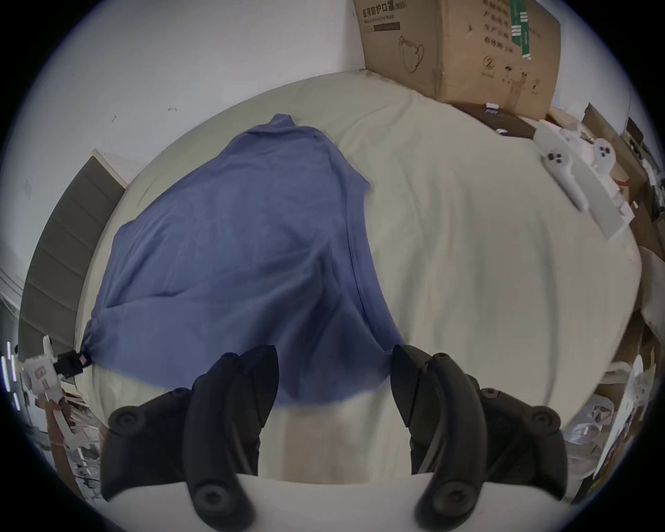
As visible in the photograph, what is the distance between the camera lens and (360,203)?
196 mm

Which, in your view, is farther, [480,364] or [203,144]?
[203,144]

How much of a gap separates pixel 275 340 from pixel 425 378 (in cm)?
12.5

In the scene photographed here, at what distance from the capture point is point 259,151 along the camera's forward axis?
0.969 ft

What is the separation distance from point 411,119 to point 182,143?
84.5 cm

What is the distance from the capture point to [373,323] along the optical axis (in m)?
0.14

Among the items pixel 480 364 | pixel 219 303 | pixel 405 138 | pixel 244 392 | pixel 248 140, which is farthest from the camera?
pixel 248 140

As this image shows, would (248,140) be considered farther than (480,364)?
Yes

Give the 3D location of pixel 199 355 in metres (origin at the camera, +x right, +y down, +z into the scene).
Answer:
(-0.131, 0.089, 0.153)

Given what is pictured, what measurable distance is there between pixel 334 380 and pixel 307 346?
3.8cm

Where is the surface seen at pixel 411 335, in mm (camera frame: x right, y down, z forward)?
(59, 51, 133)

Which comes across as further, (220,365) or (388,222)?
(388,222)

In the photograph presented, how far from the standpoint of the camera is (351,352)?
0.14 metres

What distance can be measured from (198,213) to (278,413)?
0.28m

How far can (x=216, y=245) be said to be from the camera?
0.21 meters

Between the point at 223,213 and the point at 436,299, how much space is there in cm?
26.6

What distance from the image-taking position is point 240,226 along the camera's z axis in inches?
8.47

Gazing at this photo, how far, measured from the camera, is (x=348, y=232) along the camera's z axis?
0.601 ft

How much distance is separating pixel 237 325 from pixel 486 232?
0.25 metres

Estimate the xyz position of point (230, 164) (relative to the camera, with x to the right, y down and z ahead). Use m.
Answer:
(-0.187, -0.187, 0.299)

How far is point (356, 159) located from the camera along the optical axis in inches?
9.12

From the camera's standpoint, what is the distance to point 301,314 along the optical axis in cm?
16.3

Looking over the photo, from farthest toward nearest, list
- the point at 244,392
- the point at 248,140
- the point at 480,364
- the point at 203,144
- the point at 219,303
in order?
1. the point at 203,144
2. the point at 248,140
3. the point at 219,303
4. the point at 480,364
5. the point at 244,392
